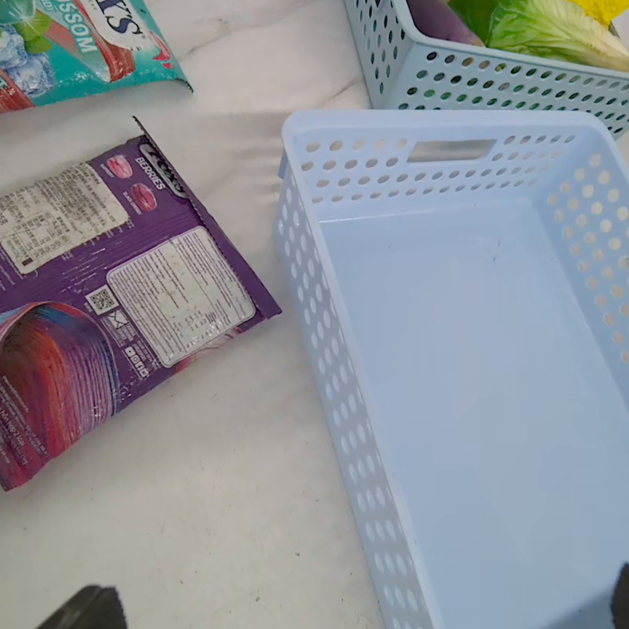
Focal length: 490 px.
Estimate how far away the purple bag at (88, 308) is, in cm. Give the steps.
True size ≈ 12.2 cm
Opposite edges: (17, 189), (140, 396)
Size in pixels = √((140 − 17)² + (396 − 189)²) = 241 px
Depth = focal length × true size ÷ size in pixels = 490 × 12.2 ÷ 241 = 24.8 cm
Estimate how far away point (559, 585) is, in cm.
30.5
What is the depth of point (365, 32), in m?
0.393
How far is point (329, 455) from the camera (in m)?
0.283
